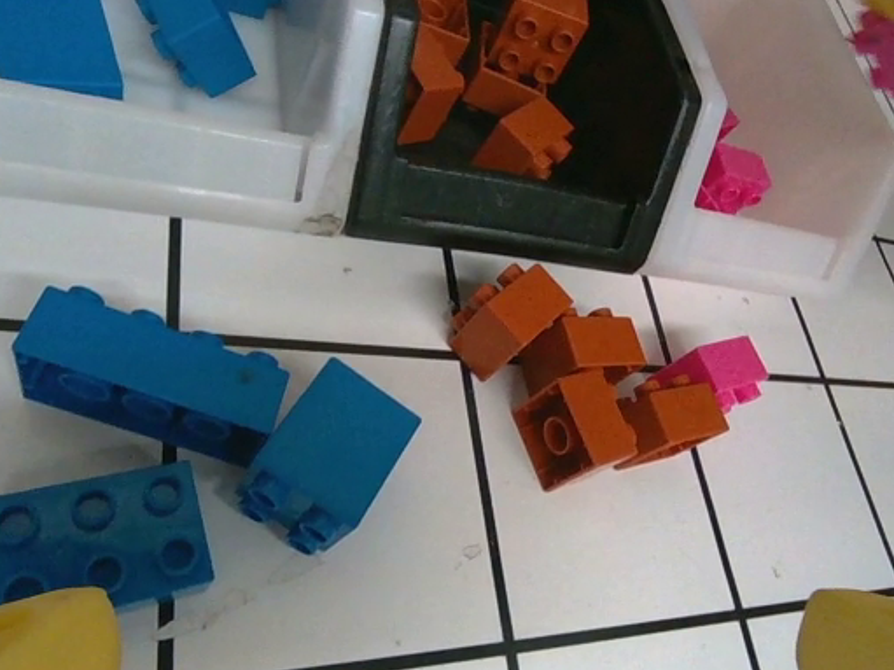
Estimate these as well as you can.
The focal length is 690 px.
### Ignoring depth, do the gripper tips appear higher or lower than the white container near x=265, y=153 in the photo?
lower

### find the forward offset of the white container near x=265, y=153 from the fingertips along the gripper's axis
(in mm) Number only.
139

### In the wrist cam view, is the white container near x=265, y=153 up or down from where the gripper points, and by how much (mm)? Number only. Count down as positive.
-40

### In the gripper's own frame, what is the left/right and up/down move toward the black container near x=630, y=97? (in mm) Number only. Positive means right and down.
[68, -49]

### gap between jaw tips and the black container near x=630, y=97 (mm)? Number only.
231

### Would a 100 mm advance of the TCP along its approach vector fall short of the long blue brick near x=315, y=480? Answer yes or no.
no

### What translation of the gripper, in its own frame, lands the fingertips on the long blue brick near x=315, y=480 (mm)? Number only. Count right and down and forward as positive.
[-35, 32, 78]

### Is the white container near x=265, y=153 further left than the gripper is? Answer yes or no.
yes

